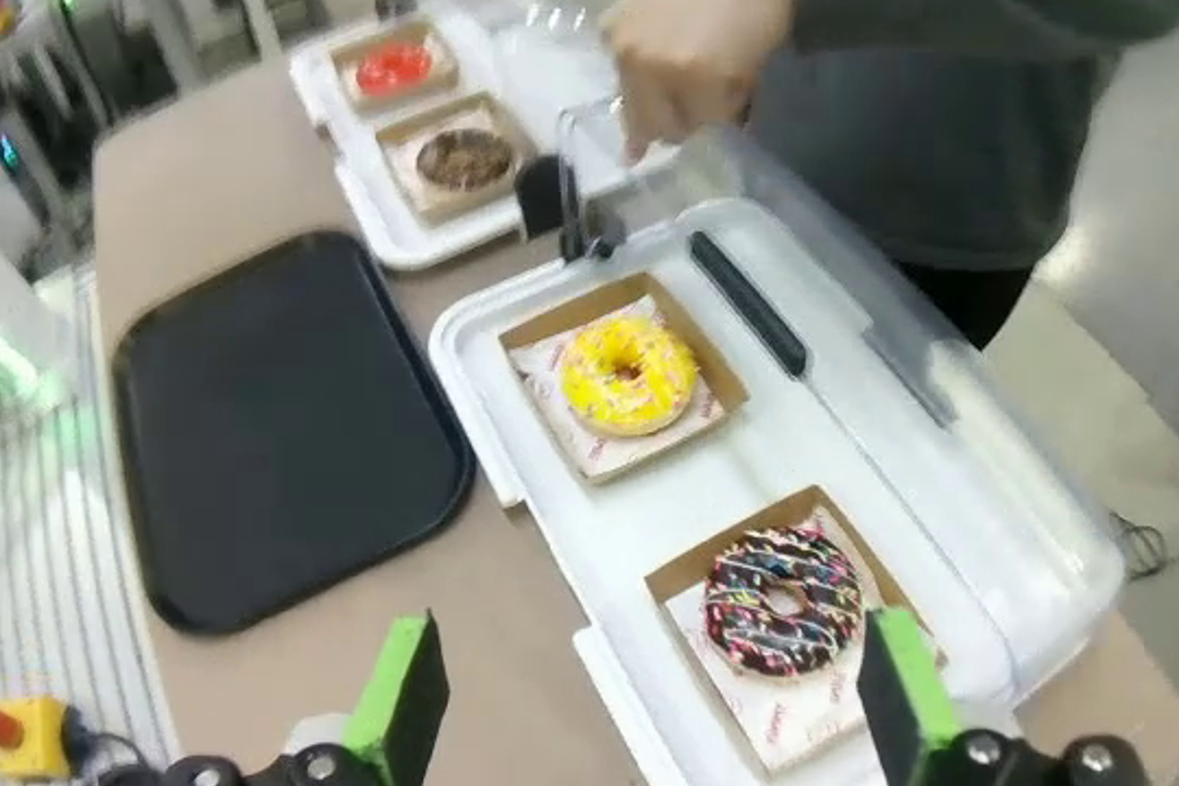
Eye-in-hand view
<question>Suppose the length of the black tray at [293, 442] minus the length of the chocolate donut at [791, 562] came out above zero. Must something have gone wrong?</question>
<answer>no</answer>
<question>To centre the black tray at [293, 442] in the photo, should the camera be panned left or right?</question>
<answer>left</answer>
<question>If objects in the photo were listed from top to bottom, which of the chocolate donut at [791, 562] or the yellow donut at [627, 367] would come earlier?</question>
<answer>the yellow donut</answer>
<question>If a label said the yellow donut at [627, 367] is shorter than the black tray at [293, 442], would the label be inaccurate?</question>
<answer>no</answer>
